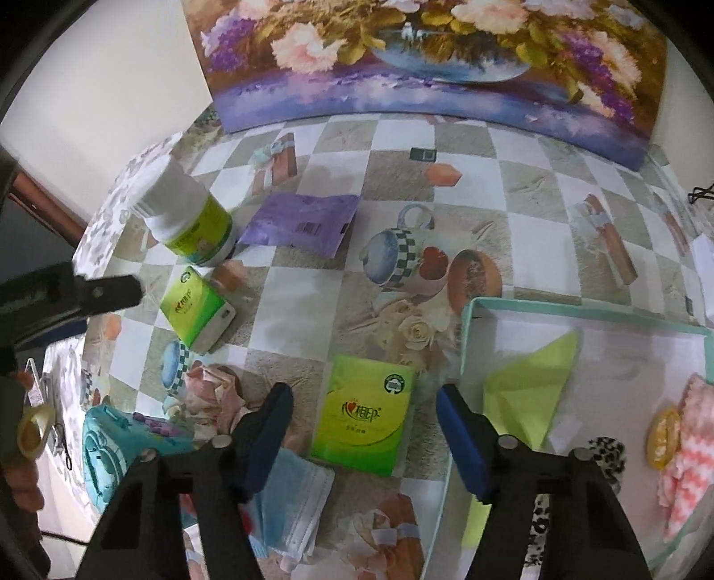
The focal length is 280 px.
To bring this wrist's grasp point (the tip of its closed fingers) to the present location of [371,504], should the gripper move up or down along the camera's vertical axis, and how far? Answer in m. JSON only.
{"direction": "down", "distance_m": 0.085}

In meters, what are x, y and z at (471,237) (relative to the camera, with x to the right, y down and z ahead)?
(0.082, -0.058, 0.189)

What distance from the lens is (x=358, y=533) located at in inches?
5.45

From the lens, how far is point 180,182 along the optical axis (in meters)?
0.15

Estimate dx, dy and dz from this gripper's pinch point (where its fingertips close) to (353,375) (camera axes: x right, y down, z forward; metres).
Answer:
(-0.006, -0.003, 0.021)

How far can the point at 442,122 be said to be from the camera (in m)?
0.24

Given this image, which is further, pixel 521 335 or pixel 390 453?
pixel 521 335

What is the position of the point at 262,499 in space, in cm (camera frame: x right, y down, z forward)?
(-5.8, 10.8, 12.6)

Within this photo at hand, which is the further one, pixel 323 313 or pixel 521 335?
pixel 323 313

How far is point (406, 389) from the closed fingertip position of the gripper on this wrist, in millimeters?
27

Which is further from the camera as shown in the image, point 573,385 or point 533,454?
point 573,385

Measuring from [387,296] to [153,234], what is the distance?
0.19 m

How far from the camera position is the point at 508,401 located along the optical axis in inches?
5.29

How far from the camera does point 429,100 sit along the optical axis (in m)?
0.23

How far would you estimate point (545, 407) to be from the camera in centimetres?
13.1

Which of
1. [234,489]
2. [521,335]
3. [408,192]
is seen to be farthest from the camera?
[408,192]

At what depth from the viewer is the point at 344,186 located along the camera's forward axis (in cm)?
22.5

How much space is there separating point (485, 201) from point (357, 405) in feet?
0.60

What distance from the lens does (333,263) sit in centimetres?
20.2

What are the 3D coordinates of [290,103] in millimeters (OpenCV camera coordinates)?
(-90, -265, 261)

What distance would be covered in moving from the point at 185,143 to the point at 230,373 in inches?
14.21

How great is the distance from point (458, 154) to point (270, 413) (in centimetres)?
26.0

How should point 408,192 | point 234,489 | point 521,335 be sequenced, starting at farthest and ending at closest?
point 408,192 > point 521,335 > point 234,489

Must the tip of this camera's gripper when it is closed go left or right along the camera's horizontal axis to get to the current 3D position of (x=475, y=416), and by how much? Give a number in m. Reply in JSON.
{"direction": "right", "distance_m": 0.040}

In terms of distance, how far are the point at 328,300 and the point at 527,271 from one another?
0.486 feet

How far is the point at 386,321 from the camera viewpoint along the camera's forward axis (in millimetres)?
181

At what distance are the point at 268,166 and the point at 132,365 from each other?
10.07 inches
